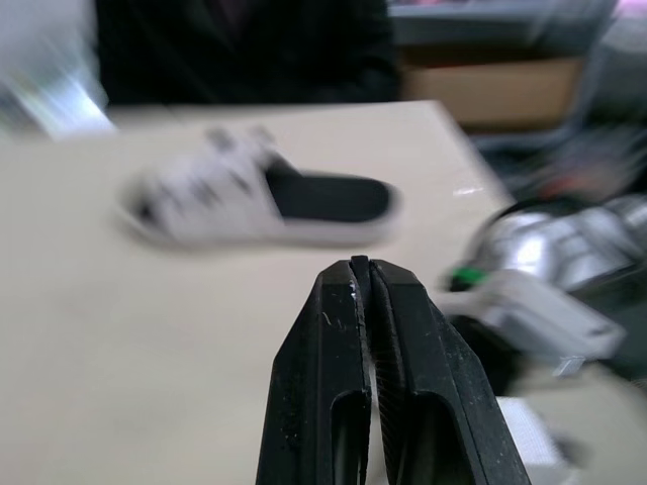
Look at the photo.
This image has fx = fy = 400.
Along the camera's viewing axis, the surface at [554, 371] is 16.7 cm out.
The distance from the camera to the surface at [422, 353] is 6.5 cm.
The surface at [457, 360] sits 6.7 cm from the camera.
Of the surface at [241, 197] and the surface at [291, 345], the shallower in depth is the surface at [291, 345].
Judging by eye, the surface at [474, 333] is 18.3 cm from the camera.
Measured from the camera, the surface at [312, 359] is 6.4 cm away.
The real-world distance between the surface at [241, 197] and the surface at [457, 360] is approximately 32.2 cm.
